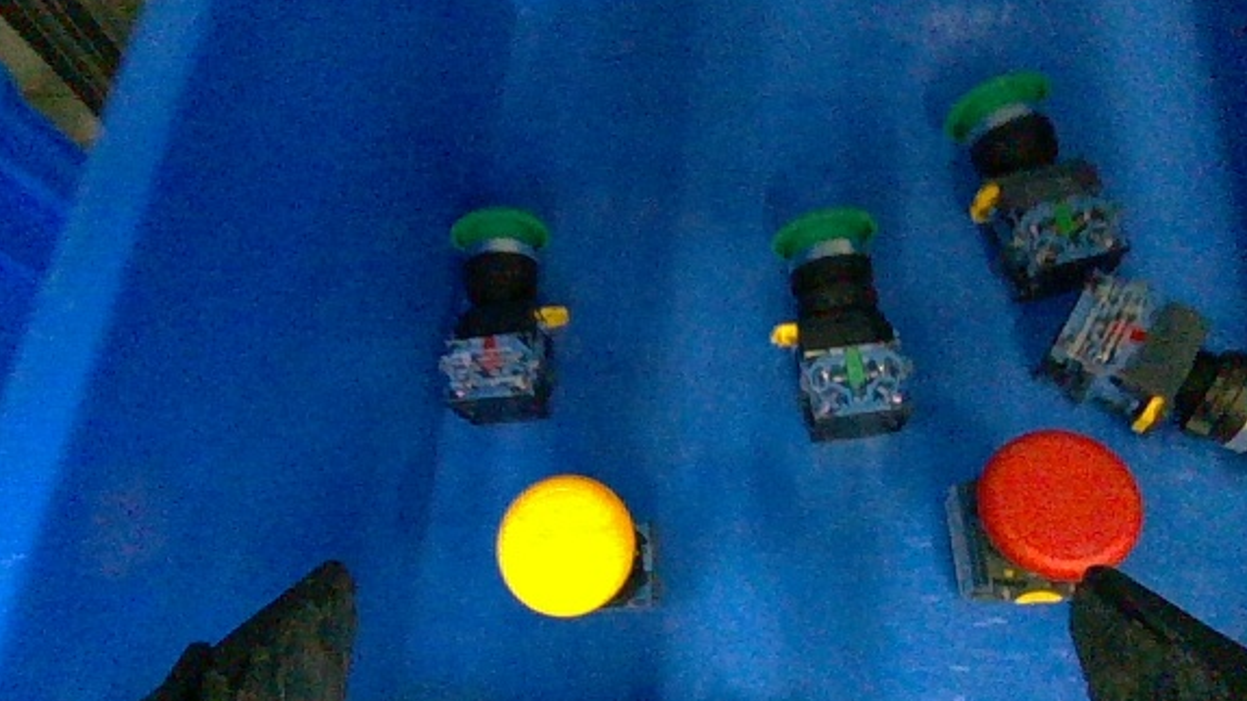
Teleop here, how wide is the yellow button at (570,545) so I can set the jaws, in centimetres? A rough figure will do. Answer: 4 centimetres
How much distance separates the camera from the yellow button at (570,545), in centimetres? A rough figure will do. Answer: 23 centimetres
